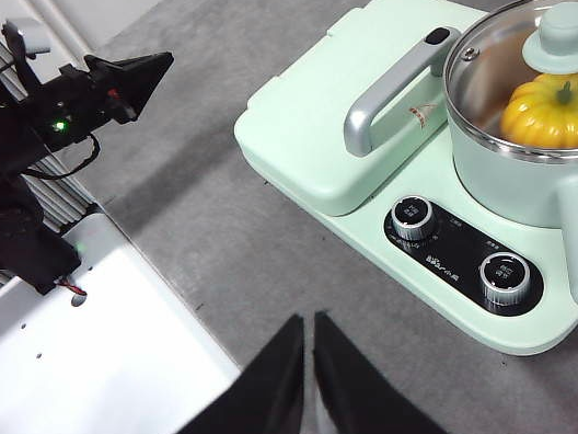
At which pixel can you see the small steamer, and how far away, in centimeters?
(540,185), 33.0 centimeters

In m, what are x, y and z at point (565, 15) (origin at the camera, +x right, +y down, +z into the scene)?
(0.174, -0.126, 0.305)

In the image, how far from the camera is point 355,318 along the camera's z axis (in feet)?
1.444

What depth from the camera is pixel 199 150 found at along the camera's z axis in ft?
2.069

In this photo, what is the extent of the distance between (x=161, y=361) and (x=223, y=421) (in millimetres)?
433

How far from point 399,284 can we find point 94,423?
308 mm

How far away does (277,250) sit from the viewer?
1.663 feet

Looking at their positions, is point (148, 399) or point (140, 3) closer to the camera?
point (148, 399)

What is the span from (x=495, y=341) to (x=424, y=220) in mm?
101

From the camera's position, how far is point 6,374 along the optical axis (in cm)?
53.2

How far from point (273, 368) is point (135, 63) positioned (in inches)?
17.66

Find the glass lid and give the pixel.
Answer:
[555, 72]

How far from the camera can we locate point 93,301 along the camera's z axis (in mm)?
550

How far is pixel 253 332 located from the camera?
1.529 feet

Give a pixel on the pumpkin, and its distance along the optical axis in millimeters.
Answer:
[561,114], 354 millimeters

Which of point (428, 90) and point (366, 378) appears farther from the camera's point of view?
point (428, 90)

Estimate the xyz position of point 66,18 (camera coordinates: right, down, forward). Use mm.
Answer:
(-616, -551, 1391)

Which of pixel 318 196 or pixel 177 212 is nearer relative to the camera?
pixel 318 196

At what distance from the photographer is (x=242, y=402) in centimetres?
8.2

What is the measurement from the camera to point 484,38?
375 mm
